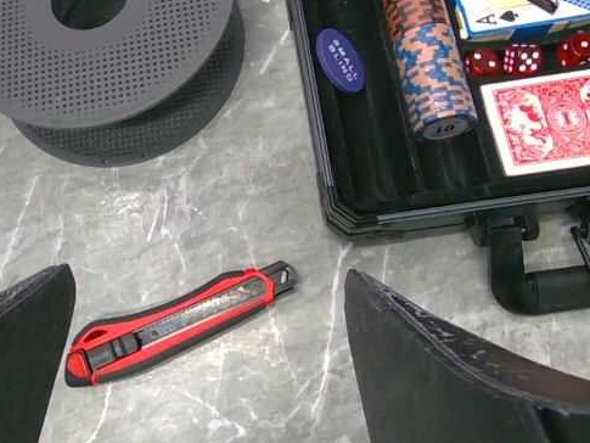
What's the spacing between the jaw tips and the red-and-black utility knife seen at <124, 343> (centimeters)? Answer: 20.2cm
Distance, please: fingertips to the grey spool seen at <91, 5>. I need it in centimeters. Answer: 30.9cm
